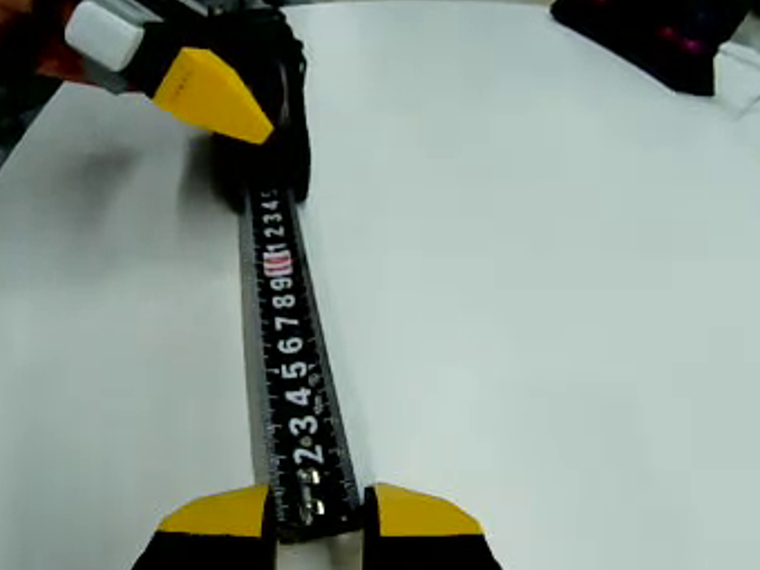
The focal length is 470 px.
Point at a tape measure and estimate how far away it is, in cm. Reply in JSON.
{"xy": [293, 387], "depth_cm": 14.4}
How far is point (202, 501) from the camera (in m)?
0.090
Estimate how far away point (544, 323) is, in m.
0.167
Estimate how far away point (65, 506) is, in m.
0.124
